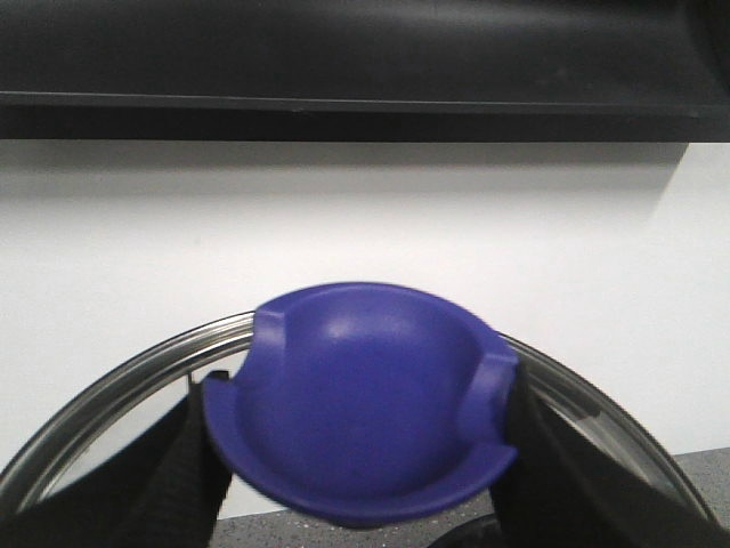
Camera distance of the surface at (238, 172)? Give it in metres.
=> 0.364 m
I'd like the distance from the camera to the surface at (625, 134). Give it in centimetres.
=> 35.3 cm
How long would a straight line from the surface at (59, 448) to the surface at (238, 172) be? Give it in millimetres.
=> 237 mm
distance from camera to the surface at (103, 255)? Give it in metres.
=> 0.359 m
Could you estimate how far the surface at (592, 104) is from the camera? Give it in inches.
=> 13.0 in
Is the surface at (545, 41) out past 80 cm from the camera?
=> no
